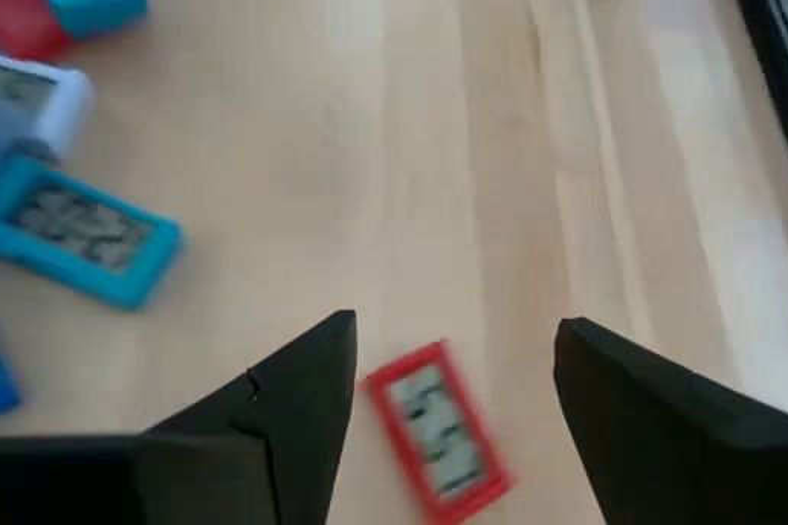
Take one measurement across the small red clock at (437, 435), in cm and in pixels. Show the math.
Real span ~ 3.4 cm
Opposite edges: (397, 456), (476, 416)
Span in the image = sqrt((476 - 397)**2 + (456 - 416)**2) = 89 px
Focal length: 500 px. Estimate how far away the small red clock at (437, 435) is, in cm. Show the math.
Depth = focal length * real span / span in the image = 500 * 3.4 / 89 = 19.1 cm
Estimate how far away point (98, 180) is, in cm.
19.9
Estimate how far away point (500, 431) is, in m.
0.210
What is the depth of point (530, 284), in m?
0.240
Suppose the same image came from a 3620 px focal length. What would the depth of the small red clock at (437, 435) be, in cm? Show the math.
Depth = focal length * real span / span in the image = 3620 * 3.4 / 89 = 138.3 cm
